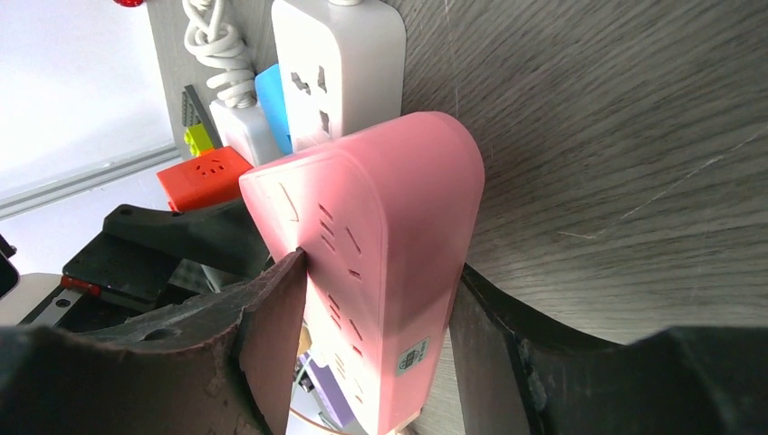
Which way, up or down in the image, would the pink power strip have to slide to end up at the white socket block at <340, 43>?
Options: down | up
up
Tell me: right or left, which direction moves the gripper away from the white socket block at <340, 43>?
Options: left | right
right
